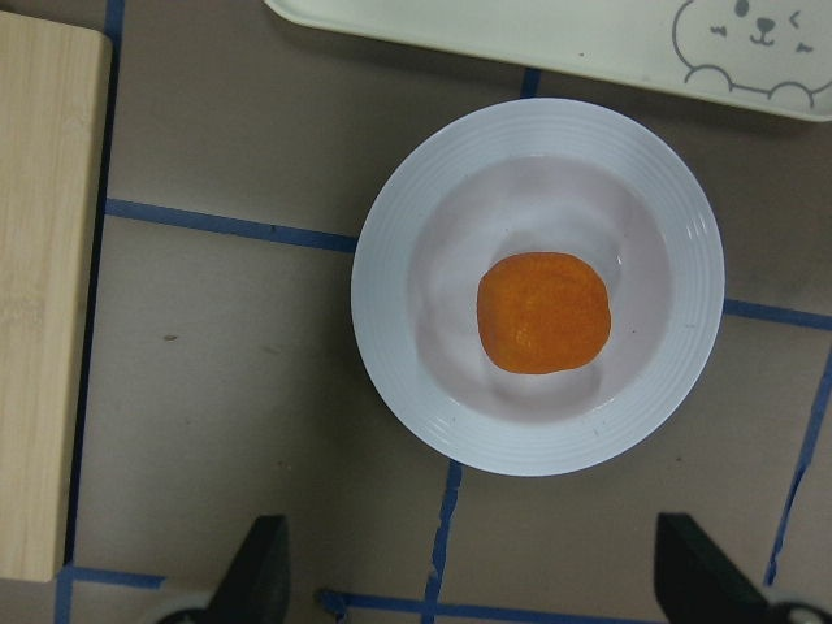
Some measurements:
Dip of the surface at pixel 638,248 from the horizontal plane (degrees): 40°
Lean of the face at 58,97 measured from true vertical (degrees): 90°
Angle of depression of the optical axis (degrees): 80°
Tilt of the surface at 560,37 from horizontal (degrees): 1°
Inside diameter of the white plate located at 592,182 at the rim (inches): 8.0 inches
